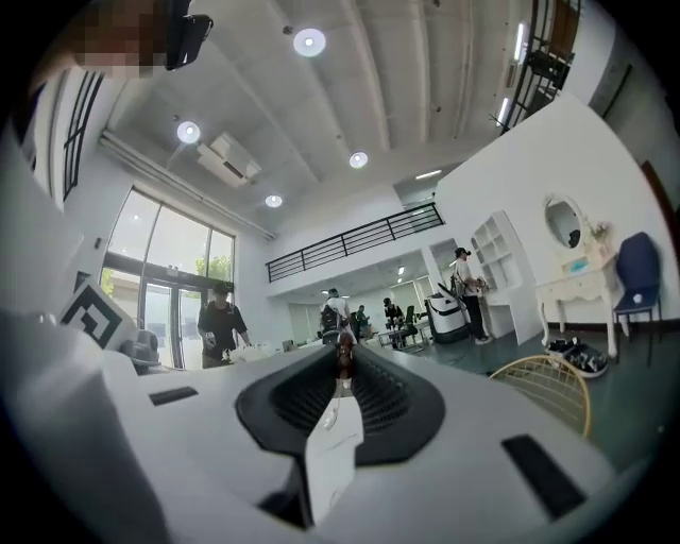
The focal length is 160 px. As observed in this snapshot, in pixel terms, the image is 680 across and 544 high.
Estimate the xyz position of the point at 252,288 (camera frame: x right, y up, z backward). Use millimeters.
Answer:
(-2879, -615, -4670)

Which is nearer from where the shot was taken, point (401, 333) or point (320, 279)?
point (401, 333)

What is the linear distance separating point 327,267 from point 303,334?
3397mm

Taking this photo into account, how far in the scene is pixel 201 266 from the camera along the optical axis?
3.508 meters

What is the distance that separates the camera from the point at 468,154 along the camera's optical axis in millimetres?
3950

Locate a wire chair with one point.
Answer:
(544, 389)

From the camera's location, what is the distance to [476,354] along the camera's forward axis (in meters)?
1.749

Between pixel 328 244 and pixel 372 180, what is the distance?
8.775 feet

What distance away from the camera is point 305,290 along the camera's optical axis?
5.406m

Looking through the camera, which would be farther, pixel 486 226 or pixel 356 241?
pixel 356 241

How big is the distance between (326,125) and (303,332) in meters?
7.326

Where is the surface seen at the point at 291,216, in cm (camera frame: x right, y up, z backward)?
(-194.8, 200.2, -574.6)

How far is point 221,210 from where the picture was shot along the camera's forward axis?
390.6cm

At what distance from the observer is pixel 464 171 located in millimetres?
2182

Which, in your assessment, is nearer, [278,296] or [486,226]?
[486,226]

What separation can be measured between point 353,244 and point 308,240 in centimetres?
157.3

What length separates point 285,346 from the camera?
16.688ft

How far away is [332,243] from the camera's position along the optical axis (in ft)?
16.131
